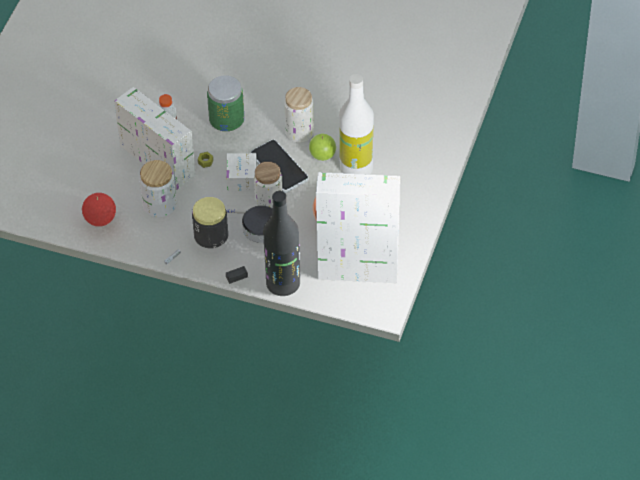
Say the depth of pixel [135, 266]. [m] 4.86
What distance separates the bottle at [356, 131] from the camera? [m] 4.87
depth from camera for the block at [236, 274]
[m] 4.82
